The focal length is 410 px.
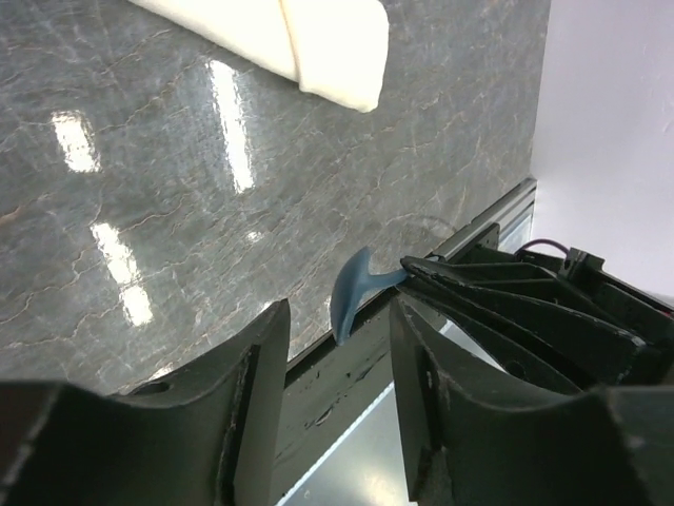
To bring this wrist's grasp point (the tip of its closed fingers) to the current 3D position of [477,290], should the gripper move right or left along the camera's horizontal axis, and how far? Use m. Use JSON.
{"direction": "right", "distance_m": 0.070}

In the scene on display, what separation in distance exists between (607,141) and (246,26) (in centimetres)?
69.9

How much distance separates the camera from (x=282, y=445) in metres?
0.372

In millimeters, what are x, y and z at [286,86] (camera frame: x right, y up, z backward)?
(-38, 115, -282)

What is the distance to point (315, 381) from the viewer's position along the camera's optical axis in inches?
15.37

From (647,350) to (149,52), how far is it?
0.259 metres

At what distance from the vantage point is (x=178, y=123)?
0.230 metres

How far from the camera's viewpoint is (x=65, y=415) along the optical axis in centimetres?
3.4

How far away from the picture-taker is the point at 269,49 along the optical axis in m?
0.239

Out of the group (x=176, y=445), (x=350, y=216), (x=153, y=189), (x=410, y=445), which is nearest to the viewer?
(x=176, y=445)

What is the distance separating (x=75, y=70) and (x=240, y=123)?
0.094 m

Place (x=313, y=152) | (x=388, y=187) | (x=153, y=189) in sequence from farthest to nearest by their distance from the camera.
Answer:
(x=388, y=187)
(x=313, y=152)
(x=153, y=189)

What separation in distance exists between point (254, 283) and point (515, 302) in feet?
0.596

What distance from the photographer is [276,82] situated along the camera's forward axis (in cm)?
27.4

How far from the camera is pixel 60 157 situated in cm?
19.0

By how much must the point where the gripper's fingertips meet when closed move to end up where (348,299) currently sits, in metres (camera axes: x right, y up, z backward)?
(0.004, -0.002, -0.036)

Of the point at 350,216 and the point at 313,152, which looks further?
the point at 350,216

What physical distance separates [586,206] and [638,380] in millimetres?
719

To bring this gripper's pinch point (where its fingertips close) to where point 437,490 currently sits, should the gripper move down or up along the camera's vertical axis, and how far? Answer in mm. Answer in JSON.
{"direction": "down", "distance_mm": 24}

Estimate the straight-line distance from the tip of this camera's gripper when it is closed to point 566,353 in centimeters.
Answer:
10.3

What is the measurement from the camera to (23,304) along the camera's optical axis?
0.193 m

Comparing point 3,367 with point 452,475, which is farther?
point 3,367

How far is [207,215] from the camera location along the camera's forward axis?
0.849 ft

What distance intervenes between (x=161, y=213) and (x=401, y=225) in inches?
10.62

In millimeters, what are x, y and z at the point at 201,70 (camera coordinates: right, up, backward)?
(-80, 104, -232)

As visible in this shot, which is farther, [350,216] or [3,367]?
[350,216]

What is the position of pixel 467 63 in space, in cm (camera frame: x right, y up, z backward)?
(14.3, 21.9, -47.1)
